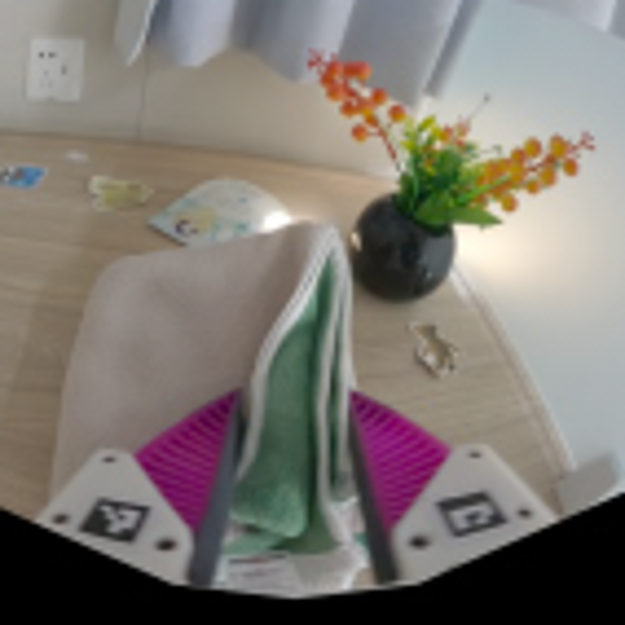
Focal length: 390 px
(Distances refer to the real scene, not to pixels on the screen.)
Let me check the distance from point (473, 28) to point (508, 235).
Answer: About 10.3 inches, straight-line.
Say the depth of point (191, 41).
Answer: Maybe 10.2 inches.
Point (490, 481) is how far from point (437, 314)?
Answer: It's about 12.2 inches.
